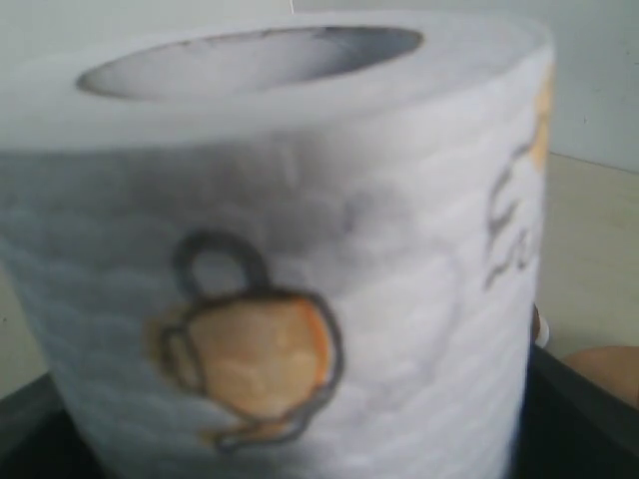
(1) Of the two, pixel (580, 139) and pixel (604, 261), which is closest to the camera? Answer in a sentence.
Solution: That's pixel (604, 261).
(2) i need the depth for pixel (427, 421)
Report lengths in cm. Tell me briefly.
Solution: 6.4 centimeters.
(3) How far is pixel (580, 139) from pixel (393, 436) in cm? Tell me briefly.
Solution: Straight line: 57.0 centimeters.
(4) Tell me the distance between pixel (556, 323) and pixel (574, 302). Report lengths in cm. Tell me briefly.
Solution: About 3.0 centimeters.
